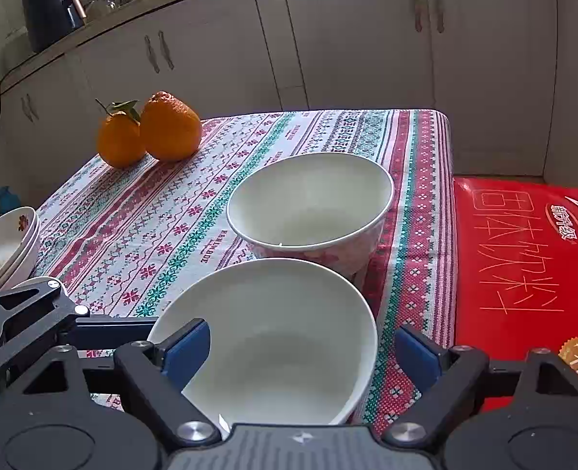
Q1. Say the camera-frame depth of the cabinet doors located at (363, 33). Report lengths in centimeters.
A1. About 85.8 cm

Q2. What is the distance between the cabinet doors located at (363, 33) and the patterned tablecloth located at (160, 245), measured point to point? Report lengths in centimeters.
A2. About 84.2 cm

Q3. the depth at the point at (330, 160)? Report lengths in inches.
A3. About 10.6 in

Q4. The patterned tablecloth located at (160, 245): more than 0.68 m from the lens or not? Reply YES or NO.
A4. NO

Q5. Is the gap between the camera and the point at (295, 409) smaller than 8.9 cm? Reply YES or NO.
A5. NO

